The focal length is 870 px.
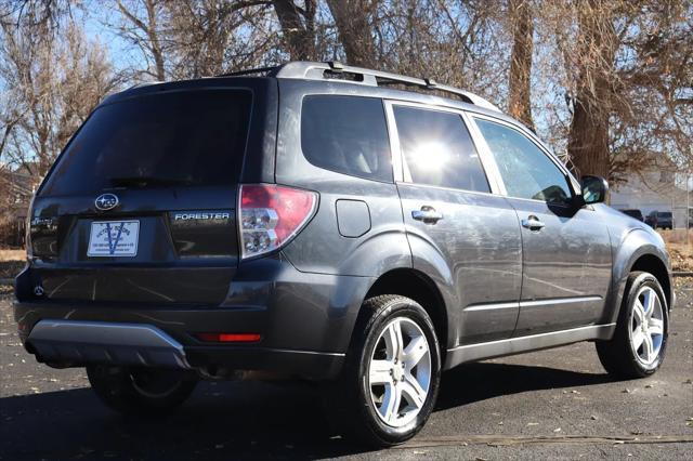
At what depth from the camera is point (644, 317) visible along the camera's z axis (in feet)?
22.2

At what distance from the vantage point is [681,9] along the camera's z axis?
59.9ft

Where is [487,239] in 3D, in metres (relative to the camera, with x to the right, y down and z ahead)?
(0.85, 0.06, 5.26)

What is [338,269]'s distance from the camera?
14.0ft

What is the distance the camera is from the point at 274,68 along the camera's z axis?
466 centimetres

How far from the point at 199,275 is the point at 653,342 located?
4.26m

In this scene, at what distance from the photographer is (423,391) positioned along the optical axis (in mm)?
4758

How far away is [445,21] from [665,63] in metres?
6.94

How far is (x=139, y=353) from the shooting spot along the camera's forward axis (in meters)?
4.14

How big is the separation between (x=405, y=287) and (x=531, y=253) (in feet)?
3.70

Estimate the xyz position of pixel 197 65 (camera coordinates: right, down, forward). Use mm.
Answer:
(-2782, -3085, 16297)

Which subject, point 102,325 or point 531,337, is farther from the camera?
point 531,337

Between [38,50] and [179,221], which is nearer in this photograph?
[179,221]

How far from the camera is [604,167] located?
71.8ft

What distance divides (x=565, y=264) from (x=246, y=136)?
2666mm

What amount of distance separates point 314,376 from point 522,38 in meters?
11.5

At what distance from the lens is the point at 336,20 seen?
1531cm

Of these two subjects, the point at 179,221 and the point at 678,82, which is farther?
the point at 678,82

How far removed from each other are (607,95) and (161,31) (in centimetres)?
894

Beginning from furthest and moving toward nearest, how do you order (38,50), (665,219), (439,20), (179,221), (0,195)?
1. (665,219)
2. (0,195)
3. (38,50)
4. (439,20)
5. (179,221)

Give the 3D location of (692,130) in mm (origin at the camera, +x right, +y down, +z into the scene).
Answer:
(7982, -2311, 20125)

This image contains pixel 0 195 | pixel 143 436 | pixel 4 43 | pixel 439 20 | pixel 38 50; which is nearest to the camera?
pixel 143 436

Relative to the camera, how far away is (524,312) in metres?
5.57
